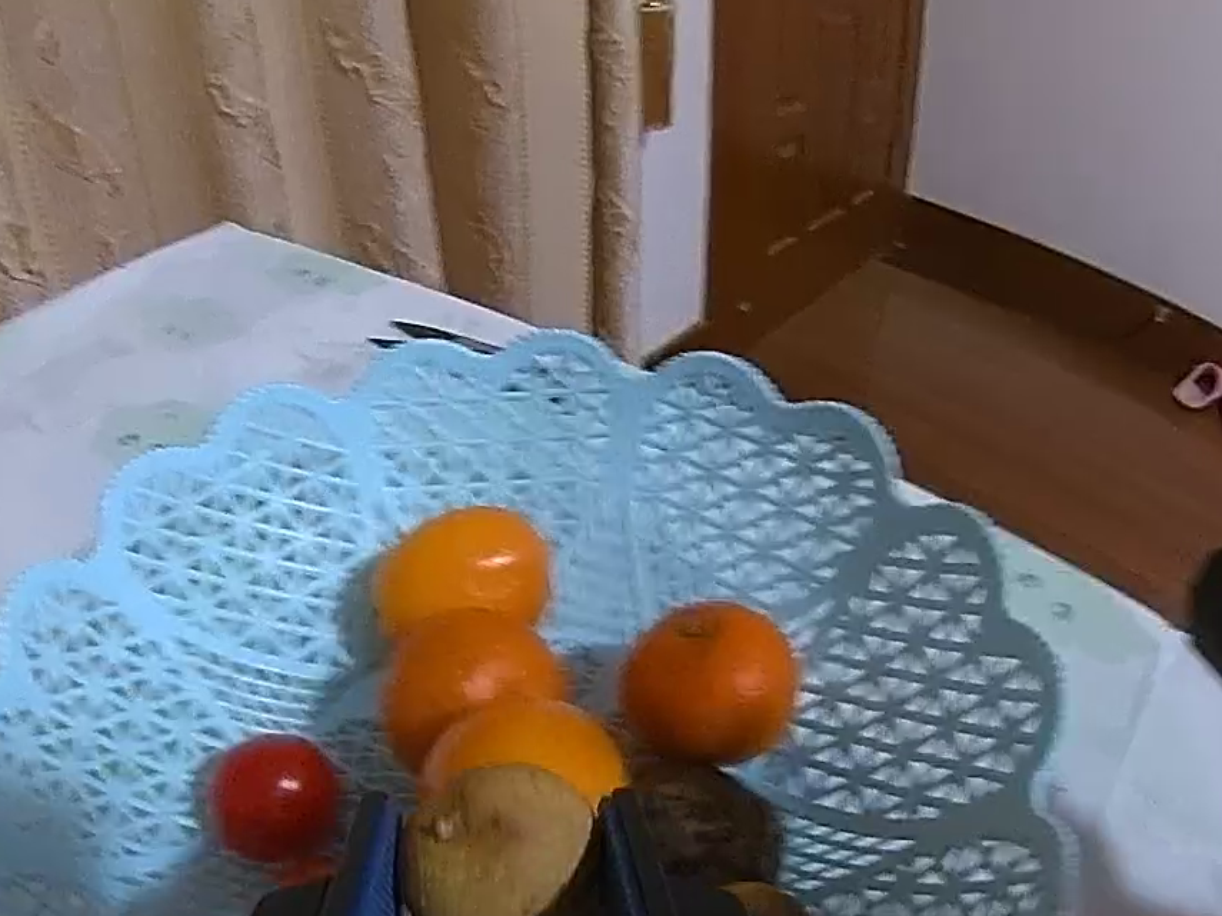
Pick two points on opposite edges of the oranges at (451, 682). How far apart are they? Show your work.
True size ≈ 3.6 cm
Endpoints: (381, 718), (540, 638)
Apparent size = √((540 - 381)² + (718 - 638)²) = 178 px
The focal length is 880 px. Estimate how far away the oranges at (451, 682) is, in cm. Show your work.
Depth = focal length · true size / apparent size = 880 · 3.6 / 178 = 17.8 cm
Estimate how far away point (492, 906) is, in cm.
11.1
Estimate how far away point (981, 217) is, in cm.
189.3
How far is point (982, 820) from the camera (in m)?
0.14
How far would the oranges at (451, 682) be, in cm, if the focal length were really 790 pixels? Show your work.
Depth = focal length · true size / apparent size = 790 · 3.6 / 178 = 16.0 cm
